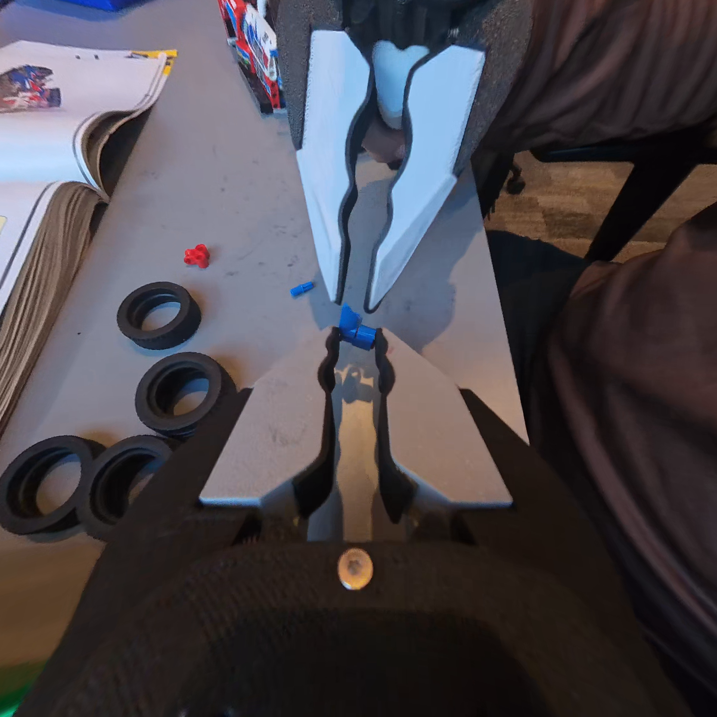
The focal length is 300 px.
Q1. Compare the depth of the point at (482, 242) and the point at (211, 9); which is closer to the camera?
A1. the point at (482, 242)

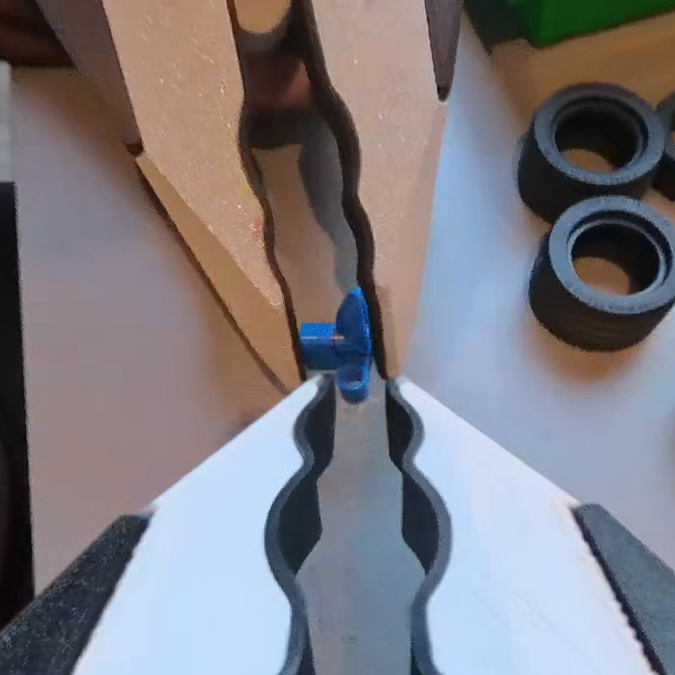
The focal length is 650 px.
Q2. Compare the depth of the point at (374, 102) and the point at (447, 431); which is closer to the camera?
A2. the point at (447, 431)

